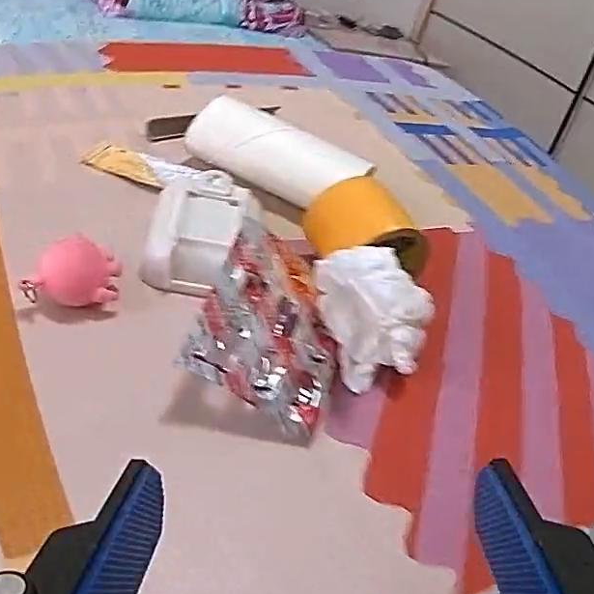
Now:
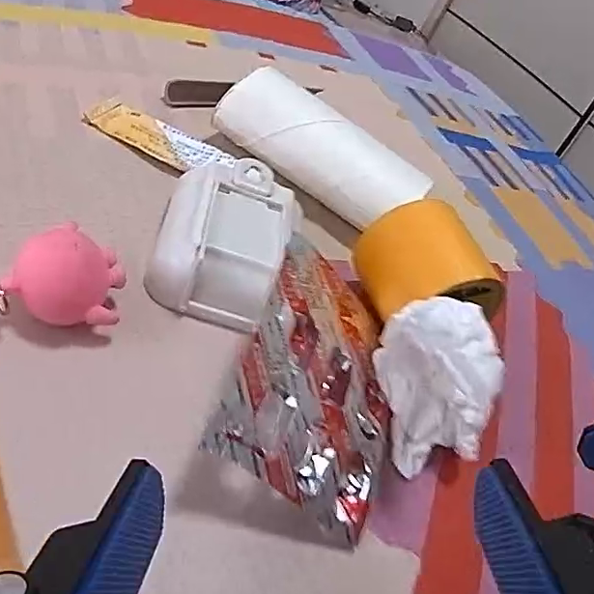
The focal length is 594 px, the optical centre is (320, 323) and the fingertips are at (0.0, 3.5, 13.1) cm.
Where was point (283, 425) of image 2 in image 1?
[238, 350]
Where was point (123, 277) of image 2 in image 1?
[120, 268]
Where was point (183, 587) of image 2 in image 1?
[179, 490]
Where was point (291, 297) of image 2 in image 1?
[242, 262]
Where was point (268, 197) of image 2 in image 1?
[227, 196]
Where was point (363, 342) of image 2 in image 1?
[310, 293]
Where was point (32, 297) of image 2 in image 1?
[53, 288]
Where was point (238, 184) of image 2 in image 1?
[202, 190]
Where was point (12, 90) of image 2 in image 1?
[21, 146]
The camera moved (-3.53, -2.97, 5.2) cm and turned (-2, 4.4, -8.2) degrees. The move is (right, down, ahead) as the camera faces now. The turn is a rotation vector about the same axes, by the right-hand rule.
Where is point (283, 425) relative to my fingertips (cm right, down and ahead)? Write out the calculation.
In image 1: (238, 350)
Lens distortion: small
With the camera's turn undone = (238, 350) rotated by (2, -4.4, 8.2) degrees = (190, 314)
Disparity in y = 314 - 425 = -111 px
Pixels from centre = 314 - 323 = -9 px
Depth = (focal length * move down - pixels from centre * move ahead) / disparity = (594 * (-2.97) - (-9) * 5.2) / (-111) = (-1764.18 - (-46.8)) / (-111) = -1717.38 / (-111) = 15.5 cm
Right of the camera = (x - centre x) * depth / focal length = (283 - 320) * 15.5 / 594 = -1.0 cm
Down from the camera = (y - centre y) * depth / focal length = (425 - 323) * 15.5 / 594 = 2.7 cm
Offset = (right, down, depth) - fingertips = (-1.0, 2.7, 15.5) - (0.0, 3.5, 13.1) = (-1.0, -0.8, 2.4) cm
Between the fingers? no
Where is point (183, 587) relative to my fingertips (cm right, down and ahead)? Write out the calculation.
In image 1: (179, 490)
Lens distortion: too large to triangulate
Depth by eye ≈ 13.3 cm
Right of the camera ≈ -3.3 cm
Down from the camera ≈ 6.5 cm
Offset = (right, down, depth) - fingertips = (-3.3, 6.5, 13.3) - (0.0, 3.5, 13.1) = (-3.3, 3.0, 0.2) cm
Between the fingers? no
